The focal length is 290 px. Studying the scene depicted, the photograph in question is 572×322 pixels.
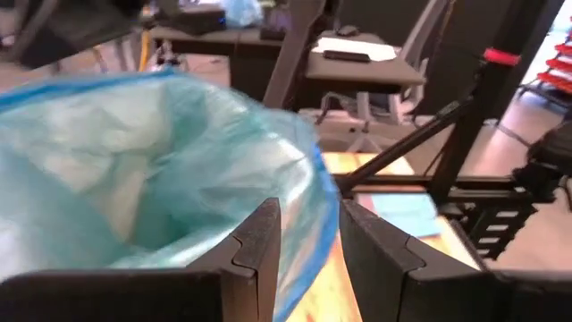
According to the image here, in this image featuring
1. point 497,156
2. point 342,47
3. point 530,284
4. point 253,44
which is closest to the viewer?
point 530,284

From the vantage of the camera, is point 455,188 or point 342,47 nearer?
point 455,188

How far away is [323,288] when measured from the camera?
0.441m

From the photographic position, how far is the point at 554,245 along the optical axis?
5.154ft

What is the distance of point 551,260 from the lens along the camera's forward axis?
58.59 inches

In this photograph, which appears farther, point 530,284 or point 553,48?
point 553,48

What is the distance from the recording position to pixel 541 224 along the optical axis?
1697 millimetres

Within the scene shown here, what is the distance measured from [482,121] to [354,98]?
4.078 ft

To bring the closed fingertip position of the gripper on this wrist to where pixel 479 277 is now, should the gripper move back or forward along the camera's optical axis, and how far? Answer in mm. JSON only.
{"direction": "back", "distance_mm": 68}

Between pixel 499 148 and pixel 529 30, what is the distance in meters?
2.330

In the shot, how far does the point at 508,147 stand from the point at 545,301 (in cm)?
292.8

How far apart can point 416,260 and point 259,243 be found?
0.117 feet

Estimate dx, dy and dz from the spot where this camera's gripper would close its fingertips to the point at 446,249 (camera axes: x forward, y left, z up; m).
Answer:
(0.408, -0.274, -0.135)

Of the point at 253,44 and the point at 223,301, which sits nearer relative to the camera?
the point at 223,301

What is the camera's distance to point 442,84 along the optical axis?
236.5 cm

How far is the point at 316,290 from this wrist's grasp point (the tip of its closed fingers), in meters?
0.370

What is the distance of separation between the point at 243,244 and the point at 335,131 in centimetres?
225.3

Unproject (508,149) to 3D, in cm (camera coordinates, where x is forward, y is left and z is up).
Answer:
(231.7, -177.4, 11.4)

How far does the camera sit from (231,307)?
0.042 meters

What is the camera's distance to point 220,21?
2.560 ft

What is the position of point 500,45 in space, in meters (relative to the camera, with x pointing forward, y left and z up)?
(0.436, -0.323, 0.181)

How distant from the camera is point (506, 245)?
68.7 centimetres

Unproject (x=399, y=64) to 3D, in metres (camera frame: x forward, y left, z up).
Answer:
(0.928, -0.356, 0.319)

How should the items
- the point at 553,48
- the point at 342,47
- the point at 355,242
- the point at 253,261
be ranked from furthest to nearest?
the point at 553,48, the point at 342,47, the point at 355,242, the point at 253,261

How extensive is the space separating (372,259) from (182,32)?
0.876 meters

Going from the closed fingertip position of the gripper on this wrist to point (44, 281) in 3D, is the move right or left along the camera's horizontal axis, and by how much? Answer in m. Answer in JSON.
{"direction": "left", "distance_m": 0.039}

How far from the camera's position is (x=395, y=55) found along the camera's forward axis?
100.9 centimetres
